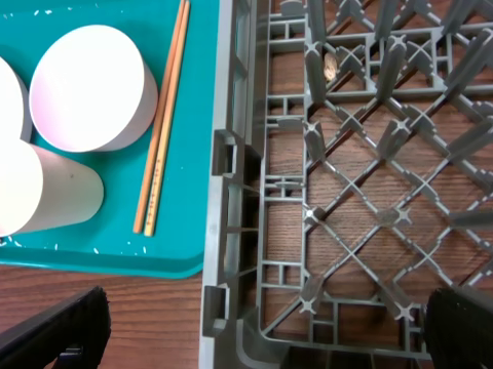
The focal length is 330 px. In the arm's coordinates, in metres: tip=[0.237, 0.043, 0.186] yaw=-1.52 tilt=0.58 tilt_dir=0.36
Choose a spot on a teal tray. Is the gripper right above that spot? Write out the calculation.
Teal tray: pixel (95, 255)
Spot straight below the gripper: (311, 252)
Gap right in the image ≈ -0.211 m
Gap up in the image ≈ -0.008 m
Image right, in the arm's axes = (cos(yaw), sin(yaw)) = (cos(-1.52), sin(-1.52)) = (0.051, -0.999)
Image up, in the arm's axes = (-sin(yaw), cos(yaw)) = (0.999, 0.051)
Move = gap right * image right + gap up * image up = -0.211 * (0.051, -0.999) + (-0.008) * (0.999, 0.051) = (-0.019, 0.210) m
Target = tip + move = (0.237, 0.043) + (-0.019, 0.210) = (0.218, 0.253) m
Length of the move = sqrt((-0.019)^2 + 0.210^2) = 0.211 m
Lined up (within 0.02 m)? 0.211 >= 0.02, so no
